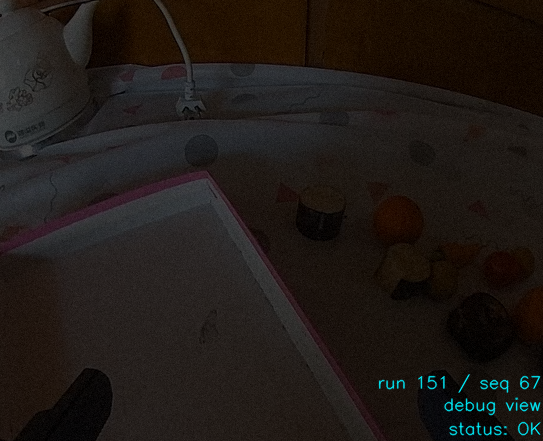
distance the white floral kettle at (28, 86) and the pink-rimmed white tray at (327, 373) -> 404 mm
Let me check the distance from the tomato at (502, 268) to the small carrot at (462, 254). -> 35 mm
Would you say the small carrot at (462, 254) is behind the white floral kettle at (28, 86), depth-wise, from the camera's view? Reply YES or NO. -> NO
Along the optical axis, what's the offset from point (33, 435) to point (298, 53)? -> 393 mm
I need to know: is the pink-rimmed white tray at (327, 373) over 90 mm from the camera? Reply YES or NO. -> YES
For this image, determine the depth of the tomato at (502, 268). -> 238 mm
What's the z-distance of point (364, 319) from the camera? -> 222 mm
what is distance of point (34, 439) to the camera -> 60 mm
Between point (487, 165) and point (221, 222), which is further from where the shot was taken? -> point (487, 165)
